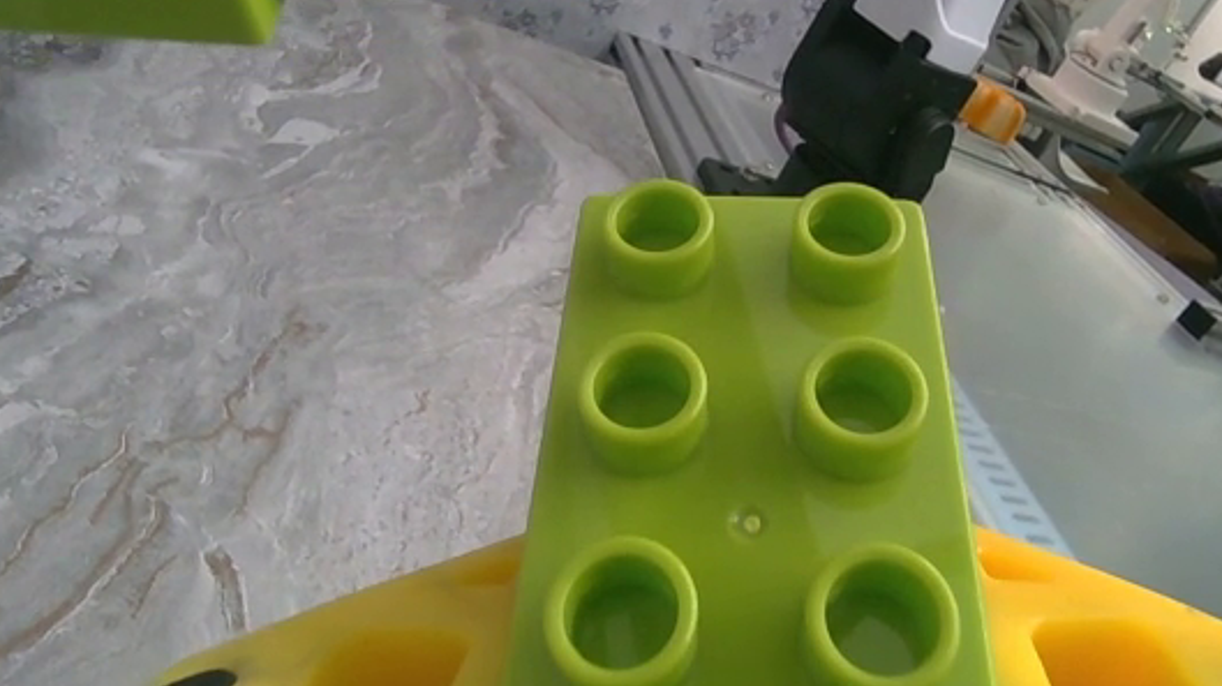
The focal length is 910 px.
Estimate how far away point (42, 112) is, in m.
0.34
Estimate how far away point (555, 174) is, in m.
0.49
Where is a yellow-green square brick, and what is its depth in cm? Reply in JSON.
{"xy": [751, 622], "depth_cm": 5.8}
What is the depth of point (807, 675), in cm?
6.1
